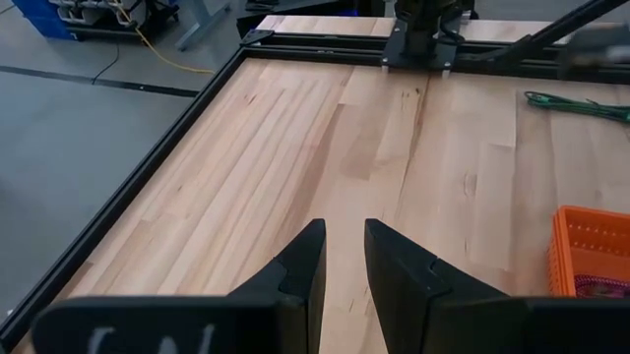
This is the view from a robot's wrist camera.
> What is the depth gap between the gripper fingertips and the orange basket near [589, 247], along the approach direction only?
19.6 cm
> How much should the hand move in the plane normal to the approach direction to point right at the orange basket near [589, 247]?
27.8 cm right / 12.6 cm down
